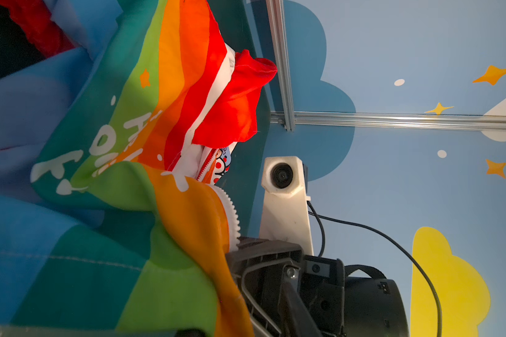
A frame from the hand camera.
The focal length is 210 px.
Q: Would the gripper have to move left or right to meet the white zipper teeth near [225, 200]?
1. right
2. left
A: 2
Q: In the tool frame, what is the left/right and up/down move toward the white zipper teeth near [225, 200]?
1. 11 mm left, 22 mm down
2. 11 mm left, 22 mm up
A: 2
